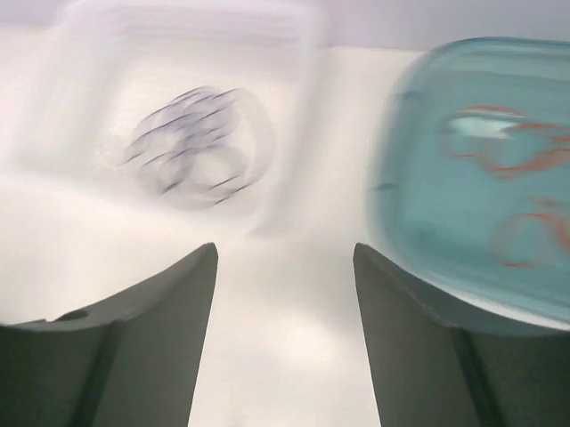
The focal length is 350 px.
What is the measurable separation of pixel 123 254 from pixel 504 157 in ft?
1.620

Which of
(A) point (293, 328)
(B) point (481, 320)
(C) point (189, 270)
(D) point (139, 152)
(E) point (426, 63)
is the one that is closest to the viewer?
(B) point (481, 320)

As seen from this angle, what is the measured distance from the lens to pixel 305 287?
1.338 ft

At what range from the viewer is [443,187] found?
401 mm

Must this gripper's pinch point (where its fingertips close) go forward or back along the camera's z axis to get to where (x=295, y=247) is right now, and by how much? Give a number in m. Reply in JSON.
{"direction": "forward", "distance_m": 0.274}

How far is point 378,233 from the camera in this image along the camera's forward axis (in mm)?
406

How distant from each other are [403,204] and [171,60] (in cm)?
40.3

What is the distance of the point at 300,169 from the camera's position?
445 mm

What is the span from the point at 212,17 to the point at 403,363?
19.21 inches

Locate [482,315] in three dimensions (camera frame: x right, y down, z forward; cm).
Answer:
(4.6, 2.3, 8.1)

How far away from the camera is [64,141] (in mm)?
548

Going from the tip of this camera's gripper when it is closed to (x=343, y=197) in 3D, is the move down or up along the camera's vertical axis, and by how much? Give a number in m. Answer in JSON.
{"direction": "up", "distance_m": 0.042}

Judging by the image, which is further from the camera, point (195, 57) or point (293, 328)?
point (195, 57)

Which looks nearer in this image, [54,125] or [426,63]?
[426,63]

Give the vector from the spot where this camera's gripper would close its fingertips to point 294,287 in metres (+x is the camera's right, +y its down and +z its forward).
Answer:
(0.011, 0.065, 0.261)

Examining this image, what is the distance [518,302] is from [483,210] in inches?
4.07

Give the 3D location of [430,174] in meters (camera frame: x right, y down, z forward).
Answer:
(0.169, -0.051, 0.404)

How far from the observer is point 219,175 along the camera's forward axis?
46.6 centimetres

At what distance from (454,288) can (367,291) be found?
0.286m

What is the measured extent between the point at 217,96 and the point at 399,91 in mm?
251

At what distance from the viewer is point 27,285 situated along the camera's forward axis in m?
0.490

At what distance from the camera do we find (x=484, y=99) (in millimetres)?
398

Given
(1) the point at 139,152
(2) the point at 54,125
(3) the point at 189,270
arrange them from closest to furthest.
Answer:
(3) the point at 189,270 → (1) the point at 139,152 → (2) the point at 54,125

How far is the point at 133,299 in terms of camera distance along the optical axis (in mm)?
88

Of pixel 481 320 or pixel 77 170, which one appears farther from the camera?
pixel 77 170

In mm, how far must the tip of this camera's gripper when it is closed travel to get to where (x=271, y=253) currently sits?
280

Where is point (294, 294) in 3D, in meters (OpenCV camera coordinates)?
(0.010, 0.089, 0.409)
